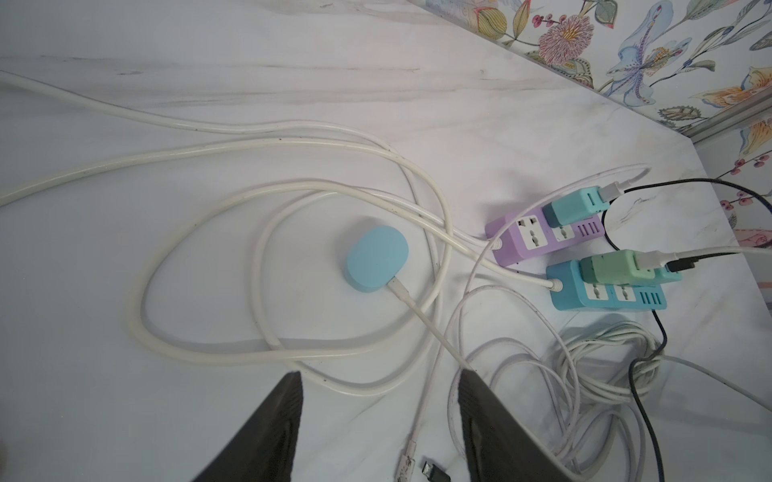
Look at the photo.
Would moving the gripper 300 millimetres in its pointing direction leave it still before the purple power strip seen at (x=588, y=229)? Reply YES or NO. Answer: NO
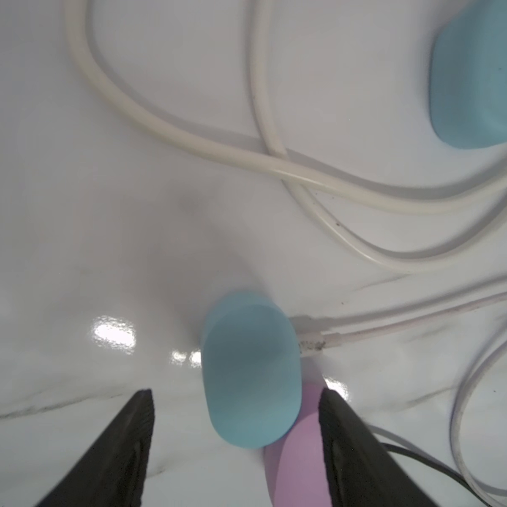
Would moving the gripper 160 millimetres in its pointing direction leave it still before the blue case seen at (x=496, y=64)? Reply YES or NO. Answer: NO
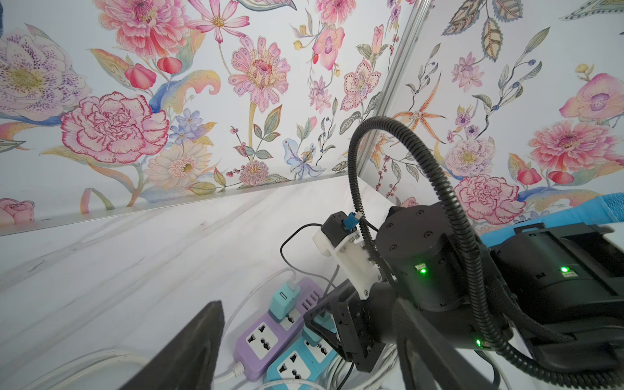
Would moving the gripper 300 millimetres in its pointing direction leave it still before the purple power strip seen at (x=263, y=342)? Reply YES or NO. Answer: NO
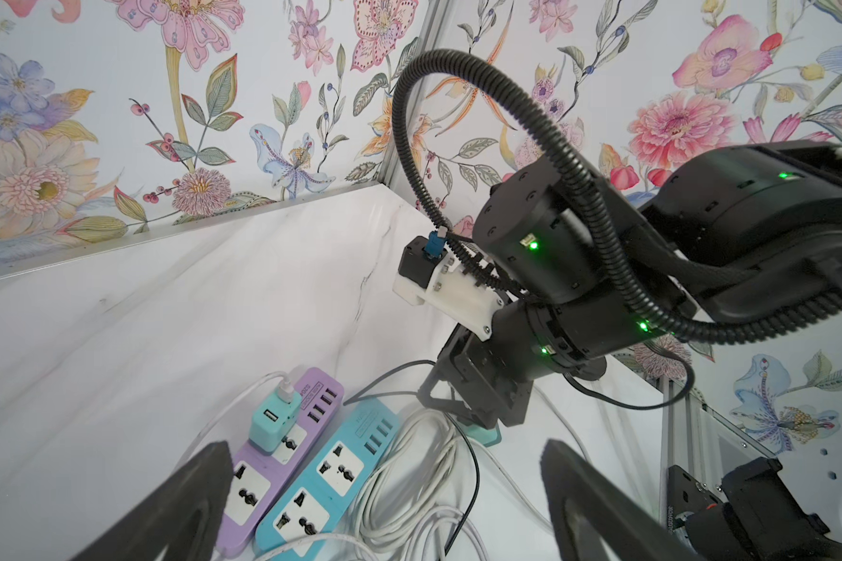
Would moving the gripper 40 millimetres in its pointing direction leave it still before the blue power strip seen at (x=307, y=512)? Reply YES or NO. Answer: YES
